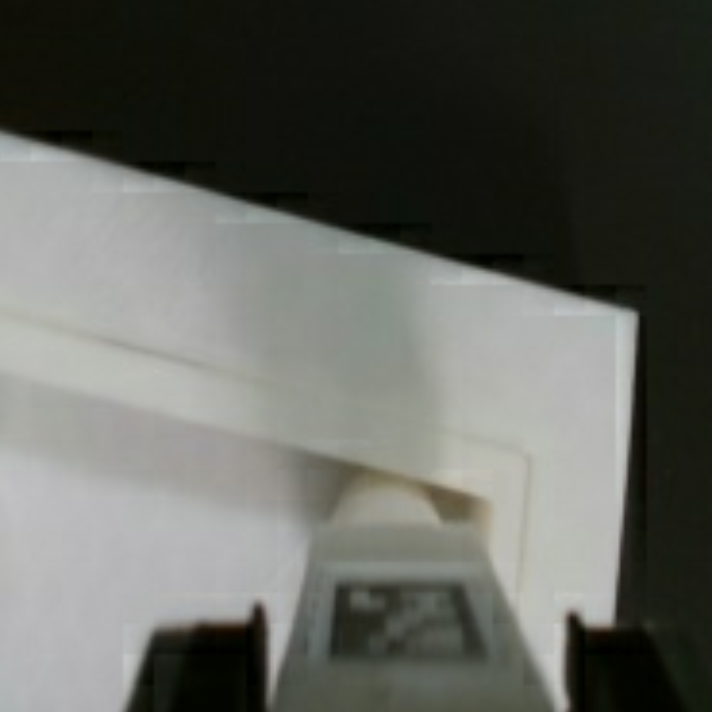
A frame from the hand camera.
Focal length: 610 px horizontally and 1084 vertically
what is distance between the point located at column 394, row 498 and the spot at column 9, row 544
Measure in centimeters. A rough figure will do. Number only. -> 10
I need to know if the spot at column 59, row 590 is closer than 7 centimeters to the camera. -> no
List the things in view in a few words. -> White panel, pale block with patterned square, dark gripper fingers
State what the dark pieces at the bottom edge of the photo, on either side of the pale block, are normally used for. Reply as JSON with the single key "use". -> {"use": "gripping and holding objects"}
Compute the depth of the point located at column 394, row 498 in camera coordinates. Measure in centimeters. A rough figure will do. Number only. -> 13
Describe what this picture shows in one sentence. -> A blurry close-up shows a pale, tapered object with a dark patterned square on it, between two dark gripper fingers, against a white panel with a raised border and a dark background.
